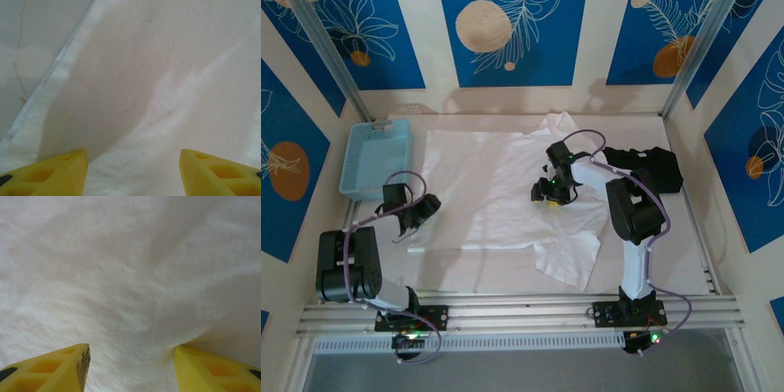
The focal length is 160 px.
Q1. Quick check: fingertips to the hem near (45, 98), along the approach axis, how far? Report lengths in inches.
A1. 0.2 in

Q2. Compute the lateral displacement of the cloth near (163, 82) from the center of the fingertips.
A) right 1.0 in B) left 1.0 in
A2. A

Q3. Compared with the jaws, is the hem near (45, 98) on the left or the right?
A) left B) right
A3. A

Q4. For the cloth near (163, 82), give the up-or-down offset from the gripper's boresight in the wrist image.
A) up 1.1 in B) down 1.1 in
A4. A

Q5. Please estimate how far the cloth near (163, 82) lies ahead of the gripper tips along its pointing axis.
A) 4.1 in B) 8.0 in C) 2.1 in D) 15.9 in
A5. C

Q6. Check the wrist cam and decide if the hand goes up or down to aim at the hem near (45, 98).
A) up B) down
A6. A

